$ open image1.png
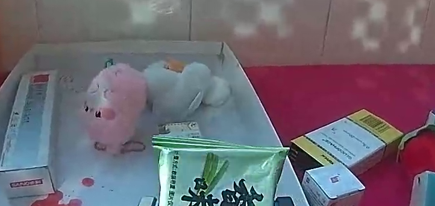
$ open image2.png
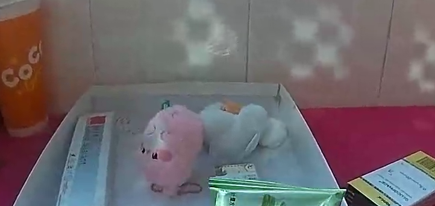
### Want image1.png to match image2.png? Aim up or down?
Up.

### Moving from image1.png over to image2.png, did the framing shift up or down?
Up.

